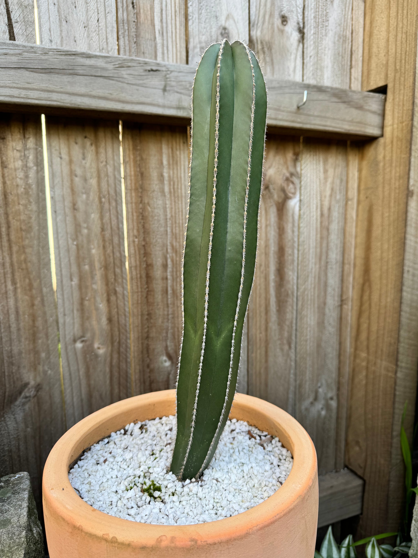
Check the length of the green cactus seen at <218, 245>.
54.5 centimetres.
Please work out how wide the green cactus seen at <218, 245> is.
8.9 centimetres.
the depth at the green cactus seen at <218, 245>?
54.1 centimetres.
